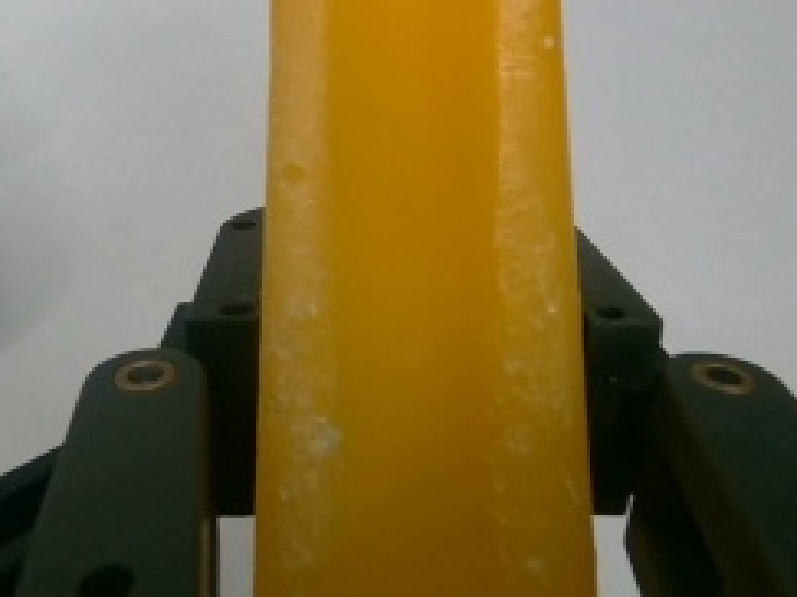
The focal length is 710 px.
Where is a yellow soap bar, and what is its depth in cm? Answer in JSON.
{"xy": [421, 460], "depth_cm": 7.0}
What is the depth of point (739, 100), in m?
0.266
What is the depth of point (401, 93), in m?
0.077
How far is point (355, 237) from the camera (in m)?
0.074
